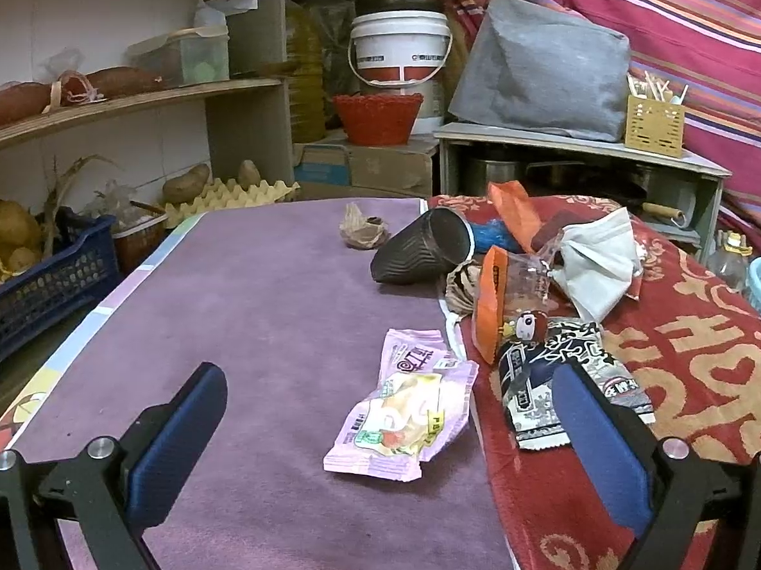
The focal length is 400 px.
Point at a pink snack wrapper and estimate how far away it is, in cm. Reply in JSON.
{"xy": [417, 409], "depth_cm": 20.4}
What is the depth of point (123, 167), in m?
0.724
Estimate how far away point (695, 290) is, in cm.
33.3
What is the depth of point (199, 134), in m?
0.947
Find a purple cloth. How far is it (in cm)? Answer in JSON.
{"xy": [307, 569], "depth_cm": 13.8}
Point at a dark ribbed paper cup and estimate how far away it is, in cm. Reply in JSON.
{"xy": [435, 244], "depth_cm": 32.9}
